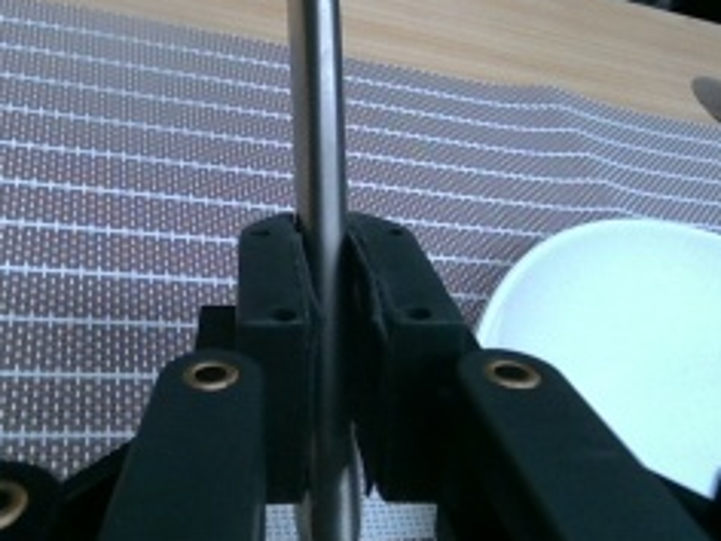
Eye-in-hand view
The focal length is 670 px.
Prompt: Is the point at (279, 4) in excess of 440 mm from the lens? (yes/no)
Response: No.

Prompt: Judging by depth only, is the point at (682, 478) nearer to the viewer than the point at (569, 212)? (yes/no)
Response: Yes.

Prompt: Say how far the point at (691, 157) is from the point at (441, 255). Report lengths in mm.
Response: 158 mm.

